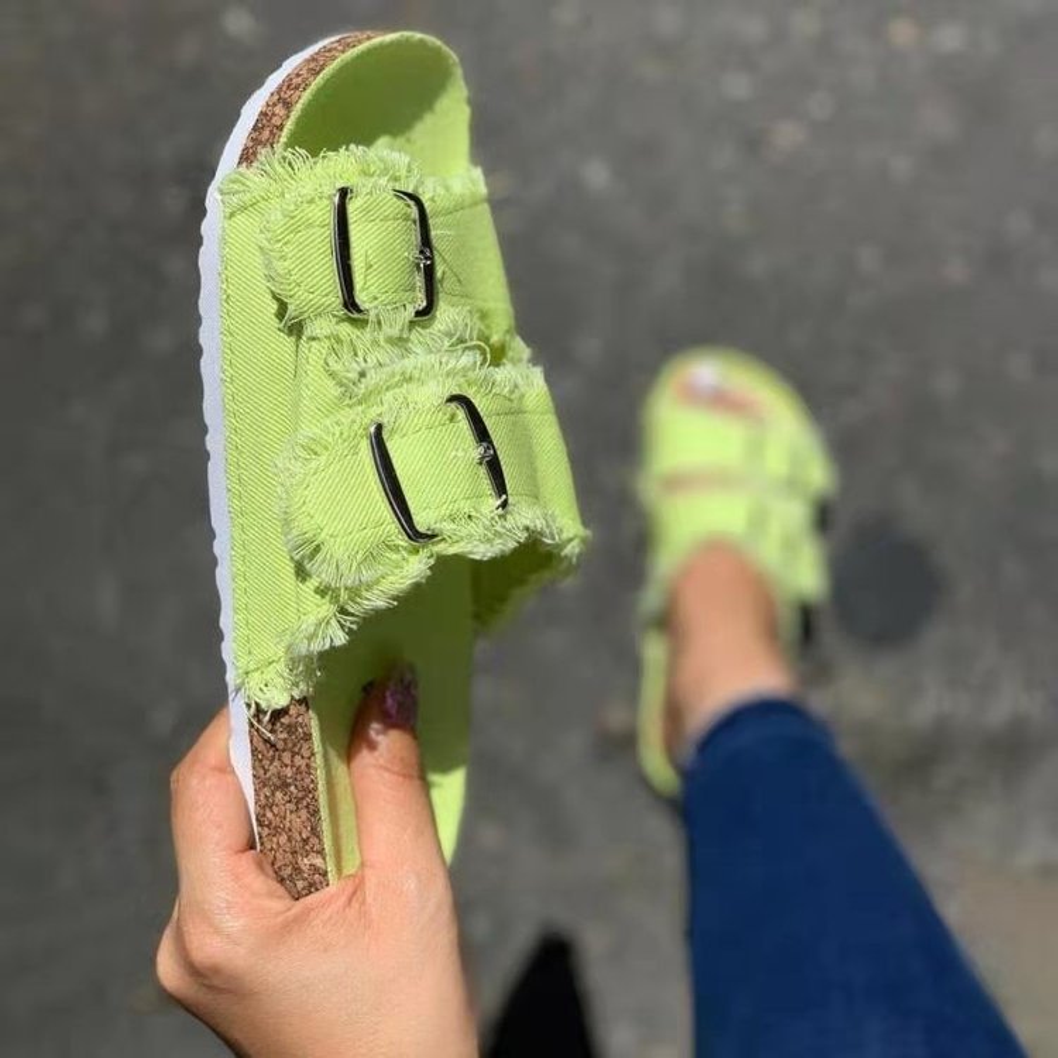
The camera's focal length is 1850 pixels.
Please give distance of the lower strap with buckle near (433, 481) from the neon green sandal near (363, 428). -> The Euclidean distance from the lower strap with buckle near (433, 481) to the neon green sandal near (363, 428) measures 1 inch.
Can you tell how far the silver metal buckle near (395, 481) is from the camera? -> The camera sees the silver metal buckle near (395, 481) at a depth of 19 inches.
I'm curious how wide the neon green sandal near (363, 428) is. -> To fit around the neon green sandal near (363, 428), the fingers should spread 4 inches.
What is the distance between the camera and the neon green sandal near (363, 428)? -> The image puts the neon green sandal near (363, 428) at a depth of 19 inches.
Before the grasp: does the silver metal buckle near (395, 481) fit within a 0.55 inches grip aperture? Write 1 for yes and 0 for no. -> 0
